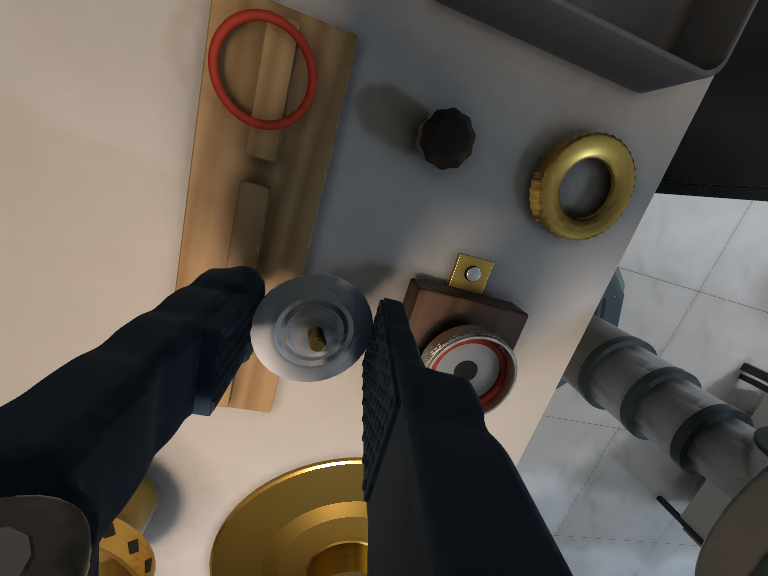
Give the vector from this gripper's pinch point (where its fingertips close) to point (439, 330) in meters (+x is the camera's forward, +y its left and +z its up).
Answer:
(0.053, -0.038, -0.006)

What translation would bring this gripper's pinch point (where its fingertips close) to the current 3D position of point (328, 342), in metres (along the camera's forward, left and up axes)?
(-0.011, 0.015, -0.003)

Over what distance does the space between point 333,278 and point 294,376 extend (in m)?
0.043

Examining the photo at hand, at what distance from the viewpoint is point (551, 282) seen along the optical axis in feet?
0.730

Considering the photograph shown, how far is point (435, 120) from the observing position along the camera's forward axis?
15.7 centimetres

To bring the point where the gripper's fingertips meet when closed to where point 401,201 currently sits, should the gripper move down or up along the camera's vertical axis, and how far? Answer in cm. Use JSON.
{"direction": "up", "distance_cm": 6.7}

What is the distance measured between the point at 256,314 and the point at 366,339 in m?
0.043

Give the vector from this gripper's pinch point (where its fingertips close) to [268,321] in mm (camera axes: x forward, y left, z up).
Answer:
(-21, 36, 6)

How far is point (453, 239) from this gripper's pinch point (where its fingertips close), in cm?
9.0

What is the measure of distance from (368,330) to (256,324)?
0.042 meters

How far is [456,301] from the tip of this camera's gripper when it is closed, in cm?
6.9

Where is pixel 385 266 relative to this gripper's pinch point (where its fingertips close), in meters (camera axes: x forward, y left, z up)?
(0.059, -0.007, 0.031)

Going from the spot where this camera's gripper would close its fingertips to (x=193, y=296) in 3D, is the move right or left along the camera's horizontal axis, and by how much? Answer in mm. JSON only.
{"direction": "left", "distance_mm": 49}

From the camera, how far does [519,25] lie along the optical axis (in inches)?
6.18

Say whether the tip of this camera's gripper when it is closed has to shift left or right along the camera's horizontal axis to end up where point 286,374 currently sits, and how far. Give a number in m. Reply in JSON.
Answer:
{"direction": "left", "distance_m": 0.032}

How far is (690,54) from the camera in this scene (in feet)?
0.550

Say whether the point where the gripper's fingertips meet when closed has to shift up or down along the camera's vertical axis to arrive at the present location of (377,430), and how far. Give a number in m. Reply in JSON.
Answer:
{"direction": "down", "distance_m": 0.017}

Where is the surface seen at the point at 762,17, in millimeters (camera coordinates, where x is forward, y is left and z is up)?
(304, -339, 243)

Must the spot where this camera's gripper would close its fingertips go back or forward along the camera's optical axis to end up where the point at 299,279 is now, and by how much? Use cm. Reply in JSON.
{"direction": "back", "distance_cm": 2.3}

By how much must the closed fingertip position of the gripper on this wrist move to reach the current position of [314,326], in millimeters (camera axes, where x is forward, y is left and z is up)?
(-16, 20, 4)
